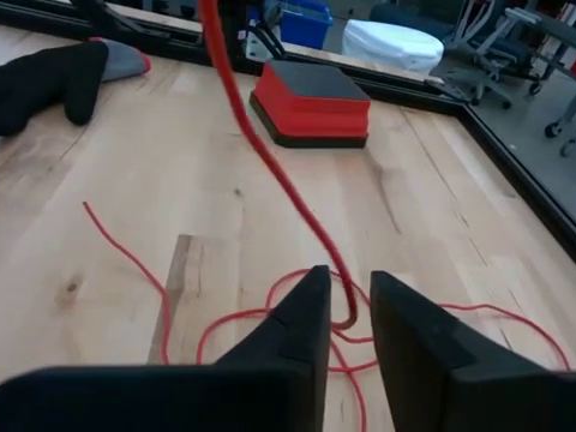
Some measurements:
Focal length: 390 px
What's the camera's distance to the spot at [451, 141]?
51.3 cm from the camera.

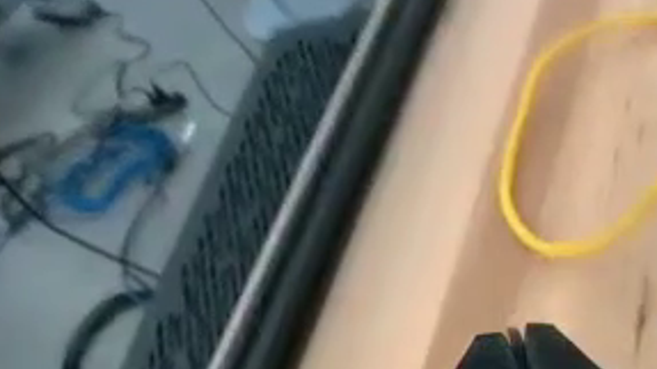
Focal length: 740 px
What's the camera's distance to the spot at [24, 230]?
193.9 cm from the camera.

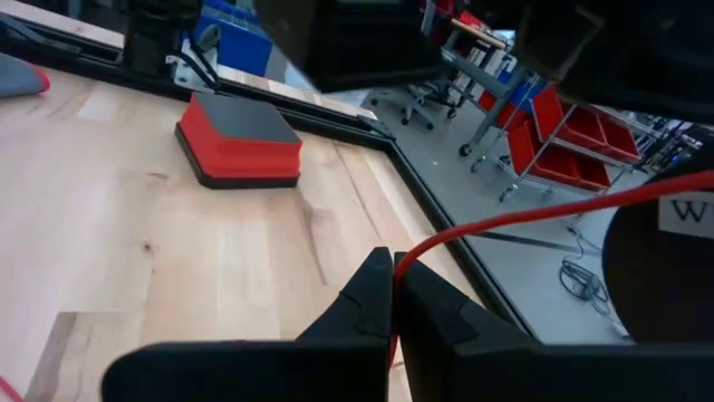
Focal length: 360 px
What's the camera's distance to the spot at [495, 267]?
198.3 cm from the camera.

